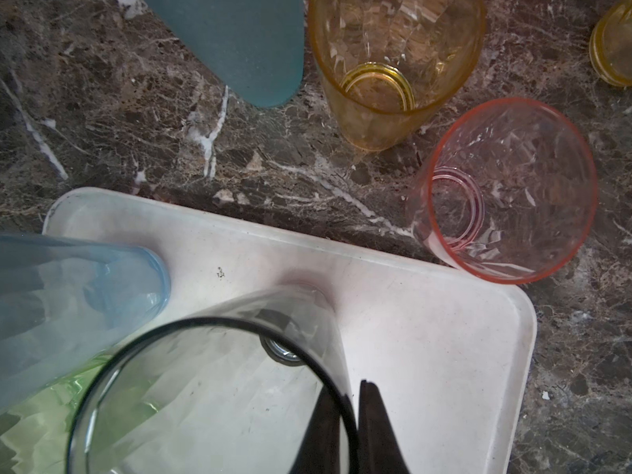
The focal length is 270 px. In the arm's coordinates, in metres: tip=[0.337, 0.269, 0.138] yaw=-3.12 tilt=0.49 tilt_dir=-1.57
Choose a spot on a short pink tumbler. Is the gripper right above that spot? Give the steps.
Short pink tumbler: pixel (503, 200)
Going straight down, the gripper lands at: (347, 395)
Offset right in the image ≈ 0.129 m
Offset up in the image ≈ 0.089 m
Image right, in the arm's axes = (cos(yaw), sin(yaw)) = (cos(-3.12), sin(-3.12)) = (-1.000, -0.022)
Image up, in the arm's axes = (-sin(yaw), cos(yaw)) = (0.022, -1.000)
Move = offset right × image right + offset up × image up = 0.129 × (-1.000, -0.022) + 0.089 × (0.022, -1.000) = (-0.127, -0.092) m
Target = tip + move = (0.337, 0.269) + (-0.127, -0.092) = (0.210, 0.177) m
Length of the move = √((-0.127)² + (-0.092)²) = 0.157 m
Lined up (within 0.02 m)? 0.157 ≥ 0.02, so no
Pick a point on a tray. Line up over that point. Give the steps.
Tray: pixel (437, 330)
Going straight down, the gripper lands at: (347, 395)
Offset right in the image ≈ 0.075 m
Offset up in the image ≈ -0.011 m (as if seen from straight overhead; perspective puts the point's pixel above the landing spot)
Image right, in the arm's axes = (cos(yaw), sin(yaw)) = (cos(-3.12), sin(-3.12)) = (-1.000, -0.022)
Image up, in the arm's axes = (-sin(yaw), cos(yaw)) = (0.022, -1.000)
Move = offset right × image right + offset up × image up = 0.075 × (-1.000, -0.022) + (-0.011) × (0.022, -1.000) = (-0.075, 0.009) m
Target = tip + move = (0.337, 0.269) + (-0.075, 0.009) = (0.262, 0.278) m
Length of the move = √((-0.075)² + 0.009²) = 0.076 m
Lined up before moving (within 0.02 m)? 0.076 ≥ 0.02, so no
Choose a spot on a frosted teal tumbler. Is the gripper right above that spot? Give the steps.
Frosted teal tumbler: pixel (245, 36)
Going straight down, the gripper lands at: (347, 395)
Offset right in the image ≈ -0.050 m
Offset up in the image ≈ 0.142 m
Image right, in the arm's axes = (cos(yaw), sin(yaw)) = (cos(-3.12), sin(-3.12)) = (-1.000, -0.022)
Image up, in the arm's axes = (-sin(yaw), cos(yaw)) = (0.022, -1.000)
Move = offset right × image right + offset up × image up = -0.050 × (-1.000, -0.022) + 0.142 × (0.022, -1.000) = (0.053, -0.141) m
Target = tip + move = (0.337, 0.269) + (0.053, -0.141) = (0.390, 0.128) m
Length of the move = √(0.053² + (-0.141)²) = 0.151 m
Lined up (within 0.02 m)? 0.151 ≥ 0.02, so no
